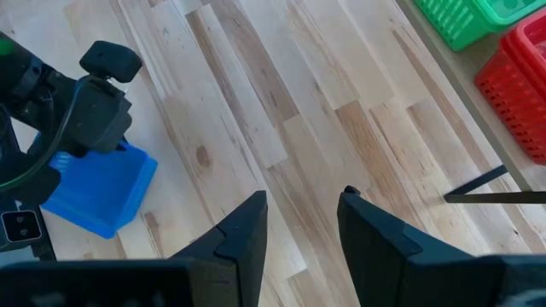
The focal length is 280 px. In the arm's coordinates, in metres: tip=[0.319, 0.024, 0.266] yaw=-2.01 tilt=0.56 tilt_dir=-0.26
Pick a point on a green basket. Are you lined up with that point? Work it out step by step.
Green basket: pixel (465, 20)
Where the gripper would land: (305, 206)
Offset right in the picture ≈ 0.125 m
Offset up in the picture ≈ 0.141 m
Picture right, in the arm's axes = (cos(yaw), sin(yaw)) = (cos(-2.01), sin(-2.01)) = (-0.425, -0.905)
Picture up, in the arm's axes = (-sin(yaw), cos(yaw)) = (0.905, -0.425)
Move = offset right × picture right + offset up × picture up = 0.125 × (-0.425, -0.905) + 0.141 × (0.905, -0.425) = (0.074, -0.173) m
New position = tip + move = (0.319, 0.024) + (0.074, -0.173) = (0.393, -0.149) m
Distance to move = √(0.074² + (-0.173)²) = 0.188 m
Lined up (within 0.02 m)? 0.188 ≥ 0.02, so no
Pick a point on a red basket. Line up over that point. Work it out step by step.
Red basket: pixel (510, 79)
Where the gripper would land: (305, 206)
Offset right in the picture ≈ 0.150 m
Offset up in the picture ≈ 0.089 m
Picture right, in the arm's axes = (cos(yaw), sin(yaw)) = (cos(-2.01), sin(-2.01)) = (-0.425, -0.905)
Picture up, in the arm's axes = (-sin(yaw), cos(yaw)) = (0.905, -0.425)
Move = offset right × picture right + offset up × picture up = 0.150 × (-0.425, -0.905) + 0.089 × (0.905, -0.425) = (0.017, -0.174) m
New position = tip + move = (0.319, 0.024) + (0.017, -0.174) = (0.336, -0.150) m
Distance to move = √(0.017² + (-0.174)²) = 0.175 m
Lined up before the move (within 0.02 m)? 0.175 ≥ 0.02, so no
